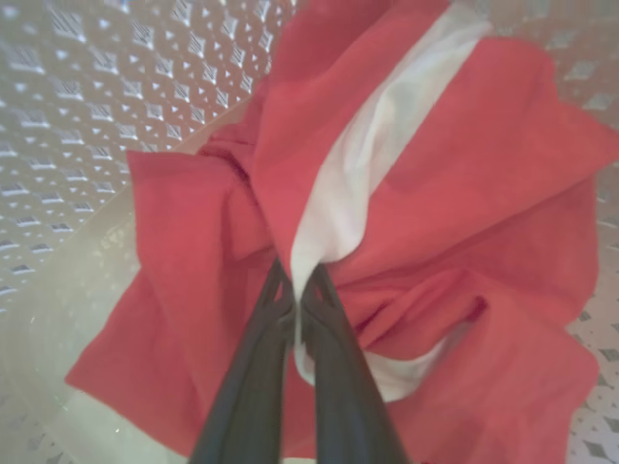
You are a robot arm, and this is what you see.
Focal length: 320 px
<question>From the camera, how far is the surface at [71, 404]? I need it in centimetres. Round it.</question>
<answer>Approx. 16 cm</answer>
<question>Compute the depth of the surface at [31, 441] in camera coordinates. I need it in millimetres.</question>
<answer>Approx. 148 mm</answer>
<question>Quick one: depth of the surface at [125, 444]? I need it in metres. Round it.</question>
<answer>Approx. 0.17 m</answer>
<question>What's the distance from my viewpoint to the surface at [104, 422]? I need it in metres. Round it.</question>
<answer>Approx. 0.16 m</answer>
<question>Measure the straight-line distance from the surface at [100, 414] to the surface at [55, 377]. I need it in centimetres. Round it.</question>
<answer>Approx. 3 cm</answer>
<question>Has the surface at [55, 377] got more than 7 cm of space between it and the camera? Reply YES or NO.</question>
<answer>YES</answer>
